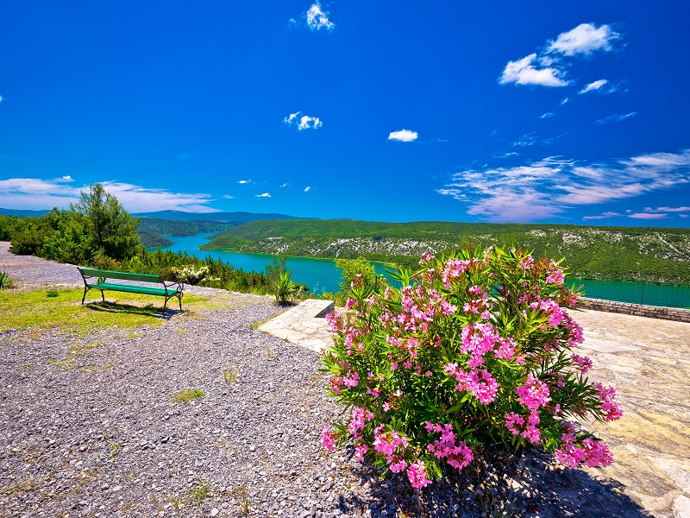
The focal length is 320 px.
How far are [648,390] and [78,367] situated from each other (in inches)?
310

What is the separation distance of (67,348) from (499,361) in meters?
6.36

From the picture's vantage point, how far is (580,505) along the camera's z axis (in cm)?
236

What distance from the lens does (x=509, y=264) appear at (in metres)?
2.18

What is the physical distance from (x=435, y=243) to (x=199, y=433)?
52.9 meters

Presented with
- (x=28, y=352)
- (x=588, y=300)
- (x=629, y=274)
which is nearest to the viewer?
(x=28, y=352)

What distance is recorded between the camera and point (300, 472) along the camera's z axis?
8.69ft

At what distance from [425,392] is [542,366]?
77 centimetres

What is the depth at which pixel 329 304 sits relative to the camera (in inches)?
325

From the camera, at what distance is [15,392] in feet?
12.3

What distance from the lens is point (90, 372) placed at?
4.31m

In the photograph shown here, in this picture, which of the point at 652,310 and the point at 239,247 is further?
the point at 239,247

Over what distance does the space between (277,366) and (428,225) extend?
237 ft

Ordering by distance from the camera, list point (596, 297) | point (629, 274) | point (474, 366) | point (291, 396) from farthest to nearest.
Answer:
1. point (629, 274)
2. point (596, 297)
3. point (291, 396)
4. point (474, 366)

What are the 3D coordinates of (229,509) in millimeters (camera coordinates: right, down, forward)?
(-844, 1838, 2312)

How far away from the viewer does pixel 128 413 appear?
342 centimetres

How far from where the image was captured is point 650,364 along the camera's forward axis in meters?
5.32

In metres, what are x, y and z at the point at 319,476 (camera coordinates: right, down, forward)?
(-0.21, 1.79, 2.60)

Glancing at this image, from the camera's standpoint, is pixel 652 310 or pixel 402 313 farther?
pixel 652 310

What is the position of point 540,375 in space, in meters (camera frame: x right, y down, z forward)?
(1.31, 0.79, 2.15)

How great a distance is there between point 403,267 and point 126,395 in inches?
144

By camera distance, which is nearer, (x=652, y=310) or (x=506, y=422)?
(x=506, y=422)

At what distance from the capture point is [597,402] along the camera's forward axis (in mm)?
2003
